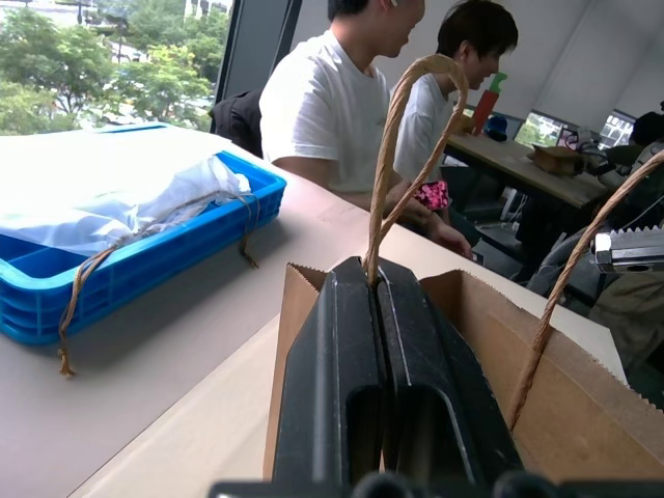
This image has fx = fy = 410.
- Can you tell me whether the spot at pixel (340, 83) or the spot at pixel (158, 167) is closer to the camera?
= spot at pixel (158, 167)
- Check: the spot at pixel (351, 49) nearer than 50 centimetres to camera? Answer yes or no.
= no
- At what distance from the camera does the spot at pixel (377, 77) appear in cm?
= 94.2
- Work out which of the spot at pixel (457, 78) and the spot at pixel (319, 99) is closer to the camera.
= spot at pixel (457, 78)
- The spot at pixel (71, 392) is how far from the camera in cm?
= 27.0
